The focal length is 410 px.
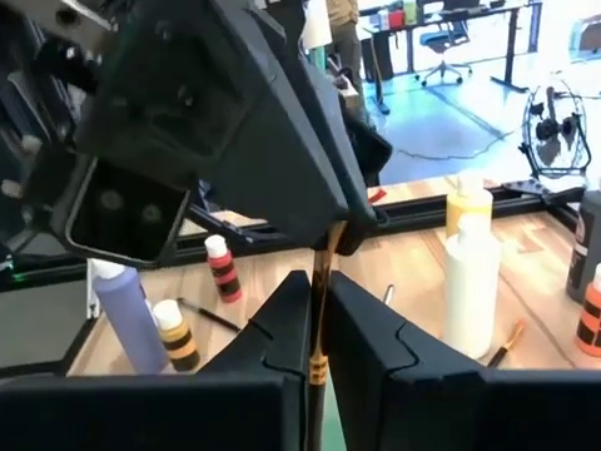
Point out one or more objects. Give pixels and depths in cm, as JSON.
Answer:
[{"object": "brush", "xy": [321, 301], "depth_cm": 9.7}]

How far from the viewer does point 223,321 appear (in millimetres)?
555

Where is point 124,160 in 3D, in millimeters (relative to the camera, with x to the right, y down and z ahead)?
(-53, -19, 119)

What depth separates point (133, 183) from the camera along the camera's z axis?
15.9 cm

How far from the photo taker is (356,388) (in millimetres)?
77

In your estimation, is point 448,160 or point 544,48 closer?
point 448,160

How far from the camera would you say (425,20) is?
12.955ft

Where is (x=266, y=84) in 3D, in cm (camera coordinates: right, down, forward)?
(-0.8, -3.3, 9.5)

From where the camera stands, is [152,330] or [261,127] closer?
[261,127]

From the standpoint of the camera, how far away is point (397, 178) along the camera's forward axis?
8.970ft

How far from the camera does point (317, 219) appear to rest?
0.289ft

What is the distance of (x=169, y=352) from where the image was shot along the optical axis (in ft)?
1.513

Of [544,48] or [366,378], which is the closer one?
[366,378]

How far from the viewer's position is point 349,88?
164.7 cm

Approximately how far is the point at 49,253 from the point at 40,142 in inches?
28.66

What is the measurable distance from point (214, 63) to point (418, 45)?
4.944 metres

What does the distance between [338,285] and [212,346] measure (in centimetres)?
46.7

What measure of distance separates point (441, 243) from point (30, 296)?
74.0cm
